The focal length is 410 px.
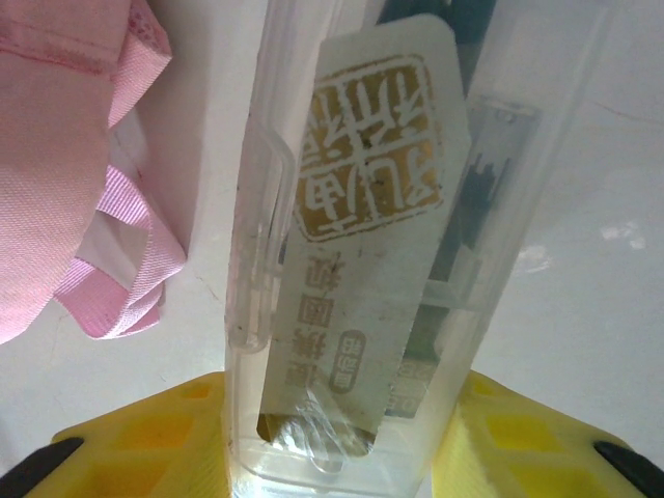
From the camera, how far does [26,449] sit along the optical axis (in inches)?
10.61

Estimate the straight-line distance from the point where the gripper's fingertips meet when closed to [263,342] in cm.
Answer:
2.6

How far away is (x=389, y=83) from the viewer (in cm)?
6.2

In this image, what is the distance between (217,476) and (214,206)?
105 millimetres

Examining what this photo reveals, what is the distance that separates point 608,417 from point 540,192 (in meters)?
0.09

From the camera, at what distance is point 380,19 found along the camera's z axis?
0.06 metres

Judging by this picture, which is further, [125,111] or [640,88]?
[125,111]

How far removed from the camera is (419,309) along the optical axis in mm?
71

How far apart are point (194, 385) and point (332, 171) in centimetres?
5.3

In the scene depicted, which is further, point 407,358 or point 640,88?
point 640,88

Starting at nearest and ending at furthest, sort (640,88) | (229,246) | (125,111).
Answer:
1. (640,88)
2. (125,111)
3. (229,246)

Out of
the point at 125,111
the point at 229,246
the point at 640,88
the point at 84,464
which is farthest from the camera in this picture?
the point at 229,246

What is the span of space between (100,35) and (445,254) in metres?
0.11

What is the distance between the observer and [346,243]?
0.07 metres

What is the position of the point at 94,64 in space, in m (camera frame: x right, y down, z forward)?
(-0.064, -0.050, 0.110)

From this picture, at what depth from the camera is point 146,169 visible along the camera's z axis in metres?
0.16

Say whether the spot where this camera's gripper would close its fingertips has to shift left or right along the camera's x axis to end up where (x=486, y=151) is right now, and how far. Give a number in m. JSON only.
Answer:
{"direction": "right", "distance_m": 0.023}

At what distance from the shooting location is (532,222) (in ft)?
0.40

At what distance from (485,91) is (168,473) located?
0.07 meters

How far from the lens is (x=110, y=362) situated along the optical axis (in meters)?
0.21

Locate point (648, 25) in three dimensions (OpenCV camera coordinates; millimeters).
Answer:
(79, -55, 100)

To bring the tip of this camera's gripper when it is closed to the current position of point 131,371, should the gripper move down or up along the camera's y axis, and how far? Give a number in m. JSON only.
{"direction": "down", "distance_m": 0.030}

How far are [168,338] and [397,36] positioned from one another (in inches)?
6.78

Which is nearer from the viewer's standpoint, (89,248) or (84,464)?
(84,464)

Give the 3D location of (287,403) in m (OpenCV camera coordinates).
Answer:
(-0.008, 0.030, 0.079)

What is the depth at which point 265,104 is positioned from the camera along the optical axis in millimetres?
73

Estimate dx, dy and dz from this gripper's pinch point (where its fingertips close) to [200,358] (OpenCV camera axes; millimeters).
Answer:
(-61, 18, 95)
